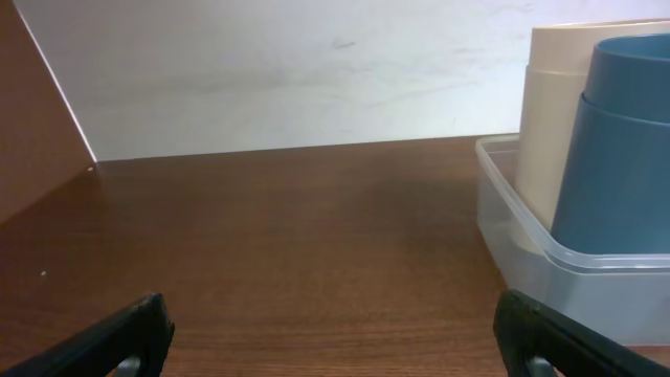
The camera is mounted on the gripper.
The spot at (468, 360) is at a depth of 25.1 cm.
The photo places the spot at (487, 291) at a depth of 30.4 cm.
From the look of it, the spot at (95, 244) is 43.2 cm from the camera.
Measured from the camera, the spot at (287, 245) is 39.0 cm away.
The spot at (95, 244) and the spot at (28, 349) sit about 15.3 cm from each other.
Of the pair the spot at (193, 186) and the spot at (224, 315), the one farther out is the spot at (193, 186).
From the look of it, the spot at (28, 349) is 30.2 cm from the camera.
